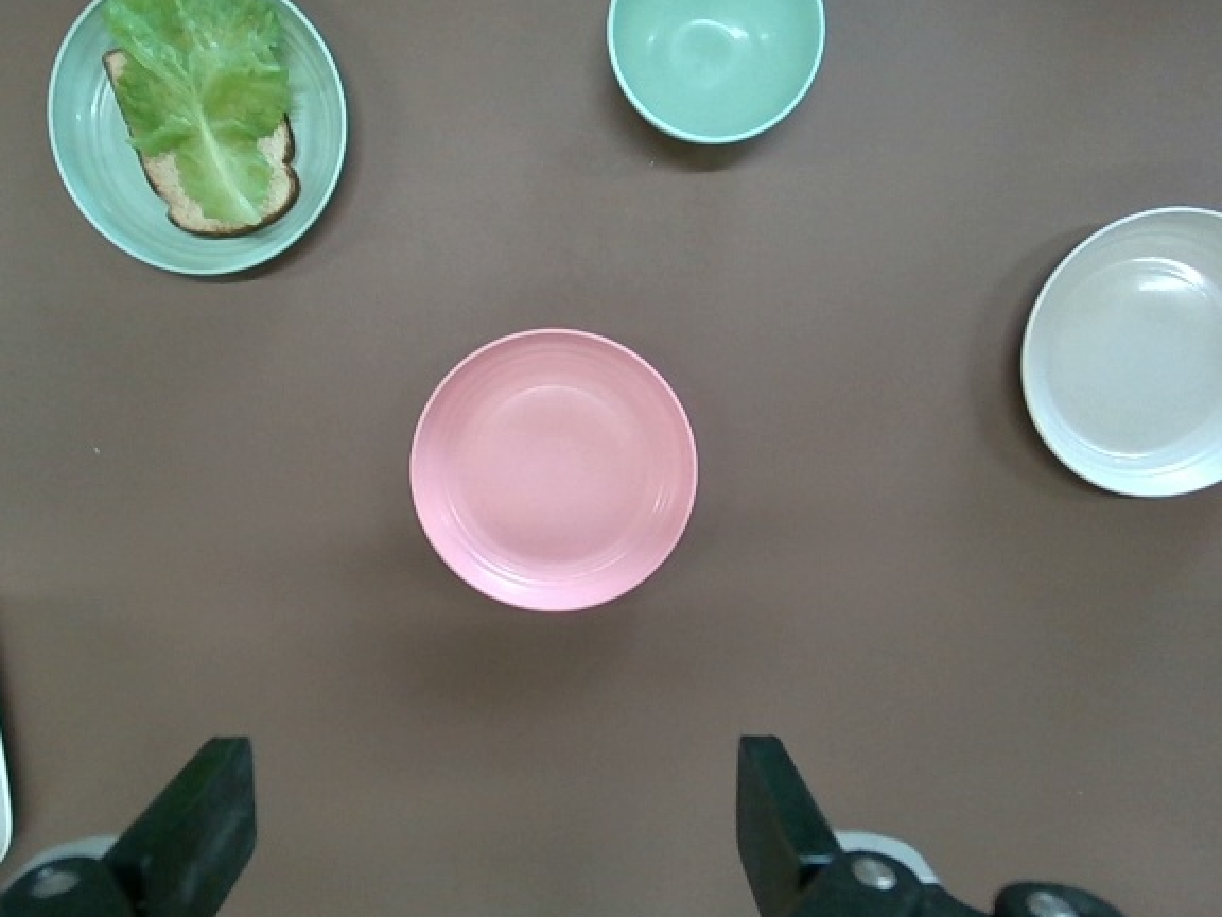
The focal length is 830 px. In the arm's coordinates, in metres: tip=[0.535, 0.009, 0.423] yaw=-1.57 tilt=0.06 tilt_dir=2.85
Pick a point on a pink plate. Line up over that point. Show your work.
Pink plate: at (554, 461)
Where the gripper would land: (546, 442)
Gap right in the picture: about 0.005 m
Gap up in the picture: about -0.014 m
Picture right, in the arm's axes = (cos(yaw), sin(yaw)) = (cos(-1.57), sin(-1.57)) = (0.001, -1.000)
Picture up, in the arm's axes = (-sin(yaw), cos(yaw)) = (1.000, 0.001)
Move = gap right * picture right + gap up * picture up = 0.005 * (0.001, -1.000) + (-0.014) * (1.000, 0.001) = (-0.014, -0.005) m
New position = tip + move = (0.535, 0.009) + (-0.014, -0.005) = (0.521, 0.004) m
Length of the move = sqrt((-0.014)^2 + (-0.005)^2) = 0.015 m
Lined up to begin with (within 0.02 m)? 0.015 < 0.02, so yes
